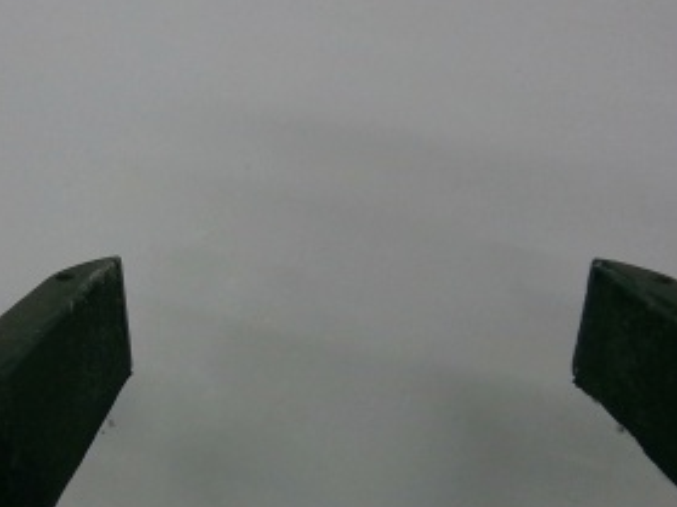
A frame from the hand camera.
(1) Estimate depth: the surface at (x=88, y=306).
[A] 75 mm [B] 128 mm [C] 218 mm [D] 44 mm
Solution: A
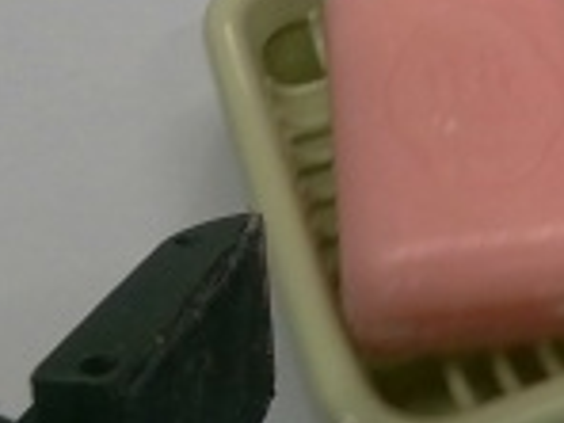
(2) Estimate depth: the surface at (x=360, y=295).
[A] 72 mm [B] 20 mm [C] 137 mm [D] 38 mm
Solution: C
